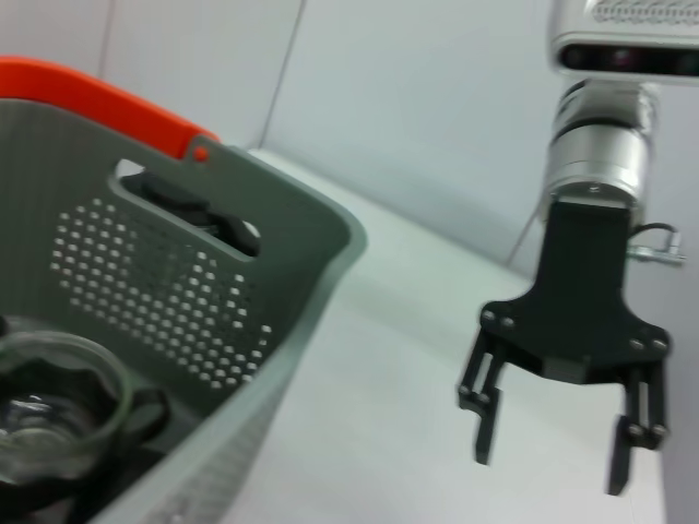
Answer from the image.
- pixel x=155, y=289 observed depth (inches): 17.5
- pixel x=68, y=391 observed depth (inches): 13.2
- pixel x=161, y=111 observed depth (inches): 15.9
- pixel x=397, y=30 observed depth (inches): 30.9
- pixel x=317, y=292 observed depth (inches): 12.3
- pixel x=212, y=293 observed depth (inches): 16.9
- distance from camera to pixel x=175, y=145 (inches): 15.9
